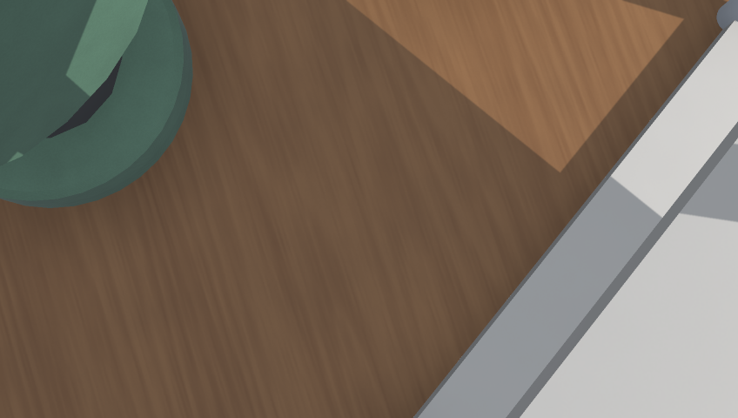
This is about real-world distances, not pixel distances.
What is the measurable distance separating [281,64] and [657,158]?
0.202 meters

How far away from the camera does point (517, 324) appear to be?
0.448 m

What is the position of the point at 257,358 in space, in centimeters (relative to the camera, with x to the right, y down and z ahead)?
(-5.7, 7.6, 45.7)

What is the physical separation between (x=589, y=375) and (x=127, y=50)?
0.284m

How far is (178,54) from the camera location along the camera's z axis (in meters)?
0.443

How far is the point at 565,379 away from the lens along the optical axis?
10.41 inches

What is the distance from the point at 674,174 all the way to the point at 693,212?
0.197 meters

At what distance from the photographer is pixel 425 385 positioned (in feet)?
1.502

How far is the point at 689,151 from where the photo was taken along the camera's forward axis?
46.1cm

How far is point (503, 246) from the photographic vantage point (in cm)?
46.8

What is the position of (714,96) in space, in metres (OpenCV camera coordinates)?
(0.179, -0.058, 0.465)

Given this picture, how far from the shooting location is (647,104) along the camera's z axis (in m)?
0.480

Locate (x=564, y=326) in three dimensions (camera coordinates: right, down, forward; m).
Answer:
(0.098, 0.059, 0.448)

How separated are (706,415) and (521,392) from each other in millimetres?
183

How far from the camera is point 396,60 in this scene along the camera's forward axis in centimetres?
47.9

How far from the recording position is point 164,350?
0.457 m

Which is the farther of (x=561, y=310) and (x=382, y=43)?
(x=382, y=43)

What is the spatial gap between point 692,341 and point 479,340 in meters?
0.186

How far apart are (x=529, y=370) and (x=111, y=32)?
252 mm
